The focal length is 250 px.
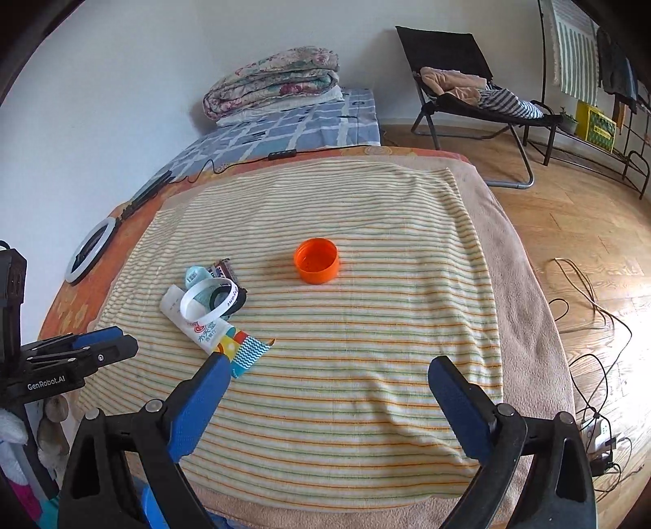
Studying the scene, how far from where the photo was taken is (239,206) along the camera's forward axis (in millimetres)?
384

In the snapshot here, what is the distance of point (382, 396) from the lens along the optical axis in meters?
0.179

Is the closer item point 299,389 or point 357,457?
point 357,457

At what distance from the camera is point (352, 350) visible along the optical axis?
211 mm

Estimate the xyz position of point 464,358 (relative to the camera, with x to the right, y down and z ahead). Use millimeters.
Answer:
(118, 65, 186)

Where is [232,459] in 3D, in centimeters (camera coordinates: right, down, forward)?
(-8.1, 15.1, 16.4)

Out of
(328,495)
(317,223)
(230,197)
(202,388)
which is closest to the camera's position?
(202,388)

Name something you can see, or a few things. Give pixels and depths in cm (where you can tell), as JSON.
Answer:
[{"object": "orange cap", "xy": [316, 260], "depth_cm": 27.3}, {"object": "wood floor", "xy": [566, 234]}, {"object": "orange sheet", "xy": [81, 293]}, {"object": "folding chair", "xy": [447, 54]}, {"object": "ring light", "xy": [88, 254]}]

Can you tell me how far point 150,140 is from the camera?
814mm

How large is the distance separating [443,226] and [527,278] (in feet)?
0.419

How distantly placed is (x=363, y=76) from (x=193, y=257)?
1.649m

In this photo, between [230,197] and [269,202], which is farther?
[230,197]

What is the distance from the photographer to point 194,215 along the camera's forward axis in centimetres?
39.3

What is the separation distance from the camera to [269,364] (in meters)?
0.215

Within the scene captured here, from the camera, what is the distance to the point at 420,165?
0.385 metres

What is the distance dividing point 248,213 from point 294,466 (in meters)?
0.342

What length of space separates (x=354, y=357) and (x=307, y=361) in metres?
0.041

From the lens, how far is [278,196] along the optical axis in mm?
376
